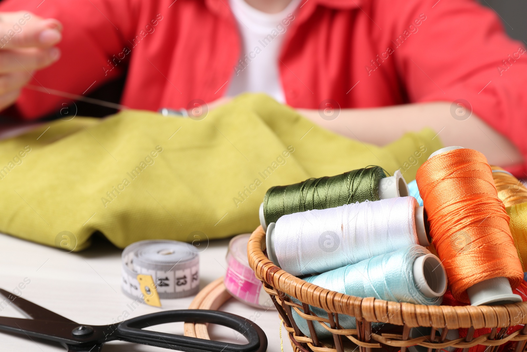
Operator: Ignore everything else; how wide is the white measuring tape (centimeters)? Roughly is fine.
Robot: 4 cm, roughly.
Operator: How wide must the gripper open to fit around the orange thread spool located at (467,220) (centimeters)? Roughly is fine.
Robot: Probably around 3 cm.
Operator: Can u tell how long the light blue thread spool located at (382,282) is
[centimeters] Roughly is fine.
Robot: Best guess, 7 cm.
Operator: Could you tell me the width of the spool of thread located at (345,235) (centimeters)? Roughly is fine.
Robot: I'd say 3 cm.
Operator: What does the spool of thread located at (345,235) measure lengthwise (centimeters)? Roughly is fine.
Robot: It's about 7 cm long.
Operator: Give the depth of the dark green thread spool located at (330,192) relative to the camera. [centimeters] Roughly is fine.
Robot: 34 cm.
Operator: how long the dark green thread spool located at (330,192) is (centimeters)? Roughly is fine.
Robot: I'd guess 8 cm.
